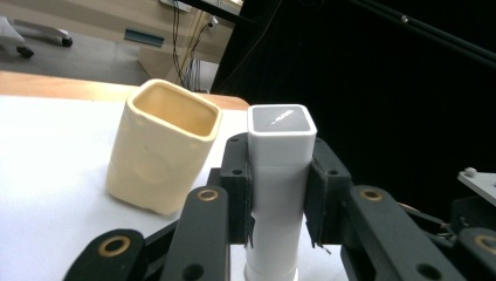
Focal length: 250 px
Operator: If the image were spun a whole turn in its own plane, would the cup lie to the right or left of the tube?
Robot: left
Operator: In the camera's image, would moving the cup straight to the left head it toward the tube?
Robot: no
